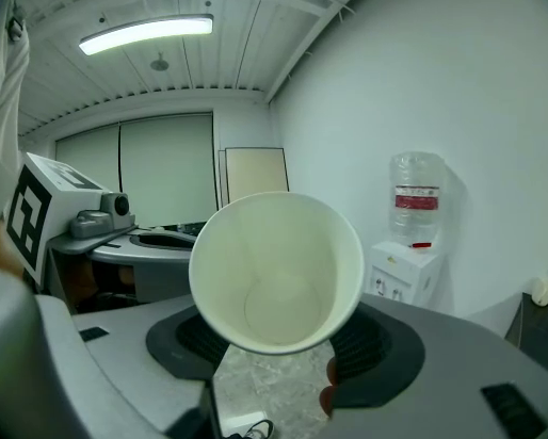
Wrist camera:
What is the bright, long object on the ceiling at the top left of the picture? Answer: a ceiling light
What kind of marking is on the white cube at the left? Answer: black and white square marker pattern
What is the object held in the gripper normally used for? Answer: holding drinks
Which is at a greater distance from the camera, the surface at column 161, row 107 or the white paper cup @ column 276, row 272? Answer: The surface at column 161, row 107, it's more distant.
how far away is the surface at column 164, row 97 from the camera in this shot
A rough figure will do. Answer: That's 6 ft.
